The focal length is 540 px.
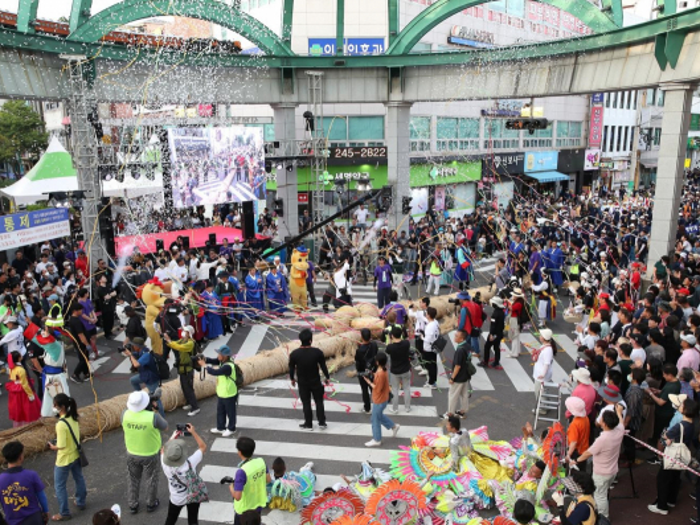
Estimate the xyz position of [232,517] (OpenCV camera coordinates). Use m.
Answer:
(-1.48, 3.20, 6.76)

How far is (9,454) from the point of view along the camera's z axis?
5281 millimetres

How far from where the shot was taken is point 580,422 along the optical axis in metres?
6.82

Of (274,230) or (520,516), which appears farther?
(274,230)

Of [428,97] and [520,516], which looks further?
[428,97]

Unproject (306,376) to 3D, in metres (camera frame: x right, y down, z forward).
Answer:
(-0.69, 1.79, 8.54)

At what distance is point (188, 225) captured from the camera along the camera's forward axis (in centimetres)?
2393

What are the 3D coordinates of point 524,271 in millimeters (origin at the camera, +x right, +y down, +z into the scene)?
(5101, 271, 16197)

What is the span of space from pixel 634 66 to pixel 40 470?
15179 millimetres

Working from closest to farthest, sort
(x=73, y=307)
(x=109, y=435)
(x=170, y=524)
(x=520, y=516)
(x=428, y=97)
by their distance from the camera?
(x=520, y=516)
(x=170, y=524)
(x=109, y=435)
(x=73, y=307)
(x=428, y=97)

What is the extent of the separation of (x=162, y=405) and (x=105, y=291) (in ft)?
18.2

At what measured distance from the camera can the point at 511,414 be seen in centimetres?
944

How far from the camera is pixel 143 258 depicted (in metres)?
15.3

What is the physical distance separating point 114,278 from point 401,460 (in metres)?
9.91

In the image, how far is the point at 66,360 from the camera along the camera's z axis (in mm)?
11910

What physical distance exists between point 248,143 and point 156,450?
14883mm

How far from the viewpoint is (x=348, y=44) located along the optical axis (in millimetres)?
29257

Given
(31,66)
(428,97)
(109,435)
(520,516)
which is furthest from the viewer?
(428,97)

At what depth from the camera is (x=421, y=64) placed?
17206 millimetres

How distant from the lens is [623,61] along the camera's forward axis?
14.1 metres

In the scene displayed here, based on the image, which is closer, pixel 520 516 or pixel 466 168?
pixel 520 516

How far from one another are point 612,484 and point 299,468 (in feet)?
13.9

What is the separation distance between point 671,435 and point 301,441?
505cm
